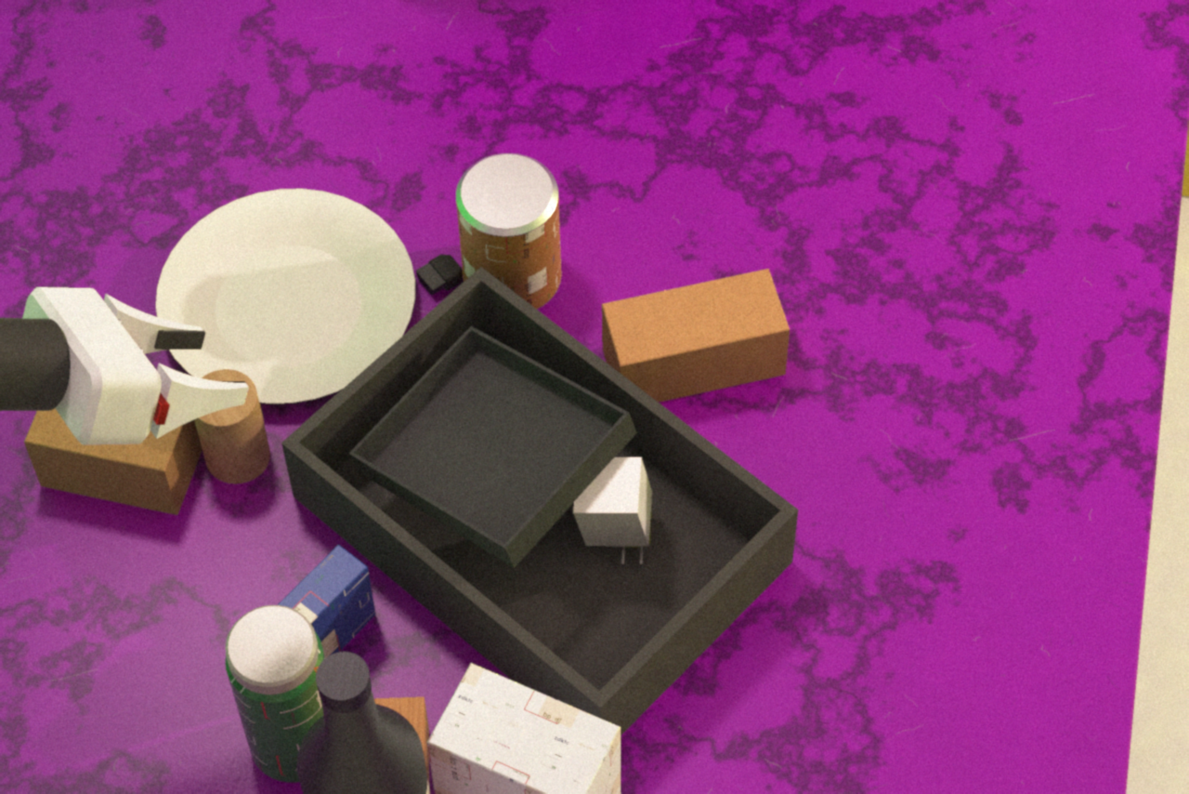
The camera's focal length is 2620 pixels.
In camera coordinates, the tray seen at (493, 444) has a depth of 1.82 m.
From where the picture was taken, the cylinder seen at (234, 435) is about 1.83 m away.
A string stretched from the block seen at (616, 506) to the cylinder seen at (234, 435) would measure 0.28 m.
